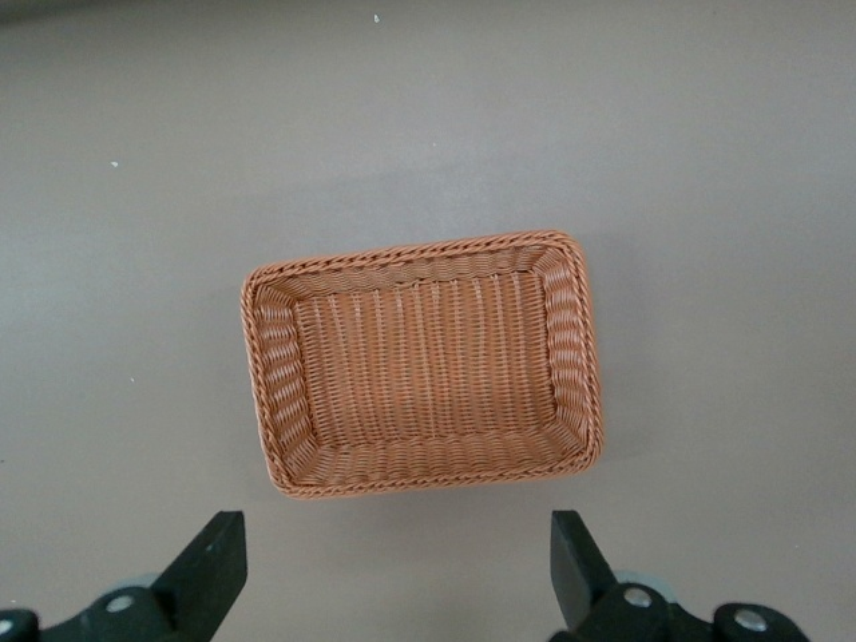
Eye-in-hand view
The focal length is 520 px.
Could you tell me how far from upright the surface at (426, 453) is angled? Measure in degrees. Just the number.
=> 23
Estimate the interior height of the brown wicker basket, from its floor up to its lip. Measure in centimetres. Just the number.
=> 6.1
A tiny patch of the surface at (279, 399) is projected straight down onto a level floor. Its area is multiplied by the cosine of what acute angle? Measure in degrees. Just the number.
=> 69
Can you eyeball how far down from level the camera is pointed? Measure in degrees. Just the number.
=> 85
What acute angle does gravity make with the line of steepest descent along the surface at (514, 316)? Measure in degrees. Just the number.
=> 88
